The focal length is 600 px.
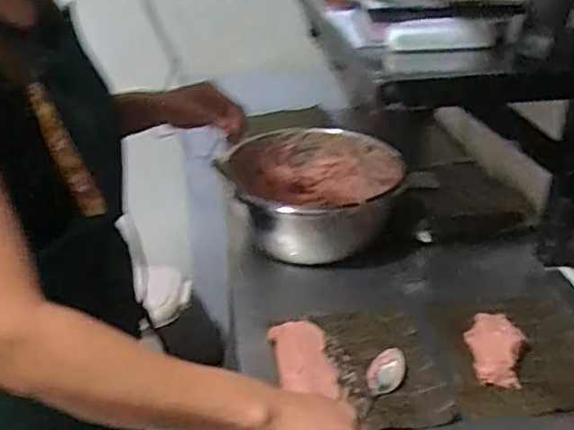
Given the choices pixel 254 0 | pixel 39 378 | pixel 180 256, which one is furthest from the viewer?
pixel 180 256

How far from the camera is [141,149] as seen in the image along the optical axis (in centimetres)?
129.0

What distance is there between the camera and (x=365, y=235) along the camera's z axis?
2.805ft

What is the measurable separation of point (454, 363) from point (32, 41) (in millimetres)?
608

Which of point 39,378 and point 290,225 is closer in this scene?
point 39,378

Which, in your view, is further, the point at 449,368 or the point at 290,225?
the point at 290,225

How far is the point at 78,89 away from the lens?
0.753 m

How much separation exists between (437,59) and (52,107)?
0.504m

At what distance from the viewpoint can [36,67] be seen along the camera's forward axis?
2.301 feet

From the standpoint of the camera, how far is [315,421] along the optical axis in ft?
1.770

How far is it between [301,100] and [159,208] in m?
0.437

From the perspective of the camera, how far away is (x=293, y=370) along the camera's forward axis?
70.1 centimetres

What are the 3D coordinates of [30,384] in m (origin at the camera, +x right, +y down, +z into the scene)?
(-0.205, 0.135, 0.474)

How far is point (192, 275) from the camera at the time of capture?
1.613 metres

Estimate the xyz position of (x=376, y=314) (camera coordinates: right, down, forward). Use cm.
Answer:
(11.9, 13.2, 79.9)

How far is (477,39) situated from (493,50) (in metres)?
0.034

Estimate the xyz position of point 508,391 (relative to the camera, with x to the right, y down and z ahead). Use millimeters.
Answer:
(249, 199, 675)

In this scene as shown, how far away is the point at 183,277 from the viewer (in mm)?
1613

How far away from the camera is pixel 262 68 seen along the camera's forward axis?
1454mm

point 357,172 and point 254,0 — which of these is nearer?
point 357,172

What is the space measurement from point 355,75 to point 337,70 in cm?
4.3

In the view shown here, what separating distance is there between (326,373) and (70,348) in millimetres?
324

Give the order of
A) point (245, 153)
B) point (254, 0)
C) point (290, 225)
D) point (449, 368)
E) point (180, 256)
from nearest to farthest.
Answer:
1. point (449, 368)
2. point (290, 225)
3. point (245, 153)
4. point (254, 0)
5. point (180, 256)
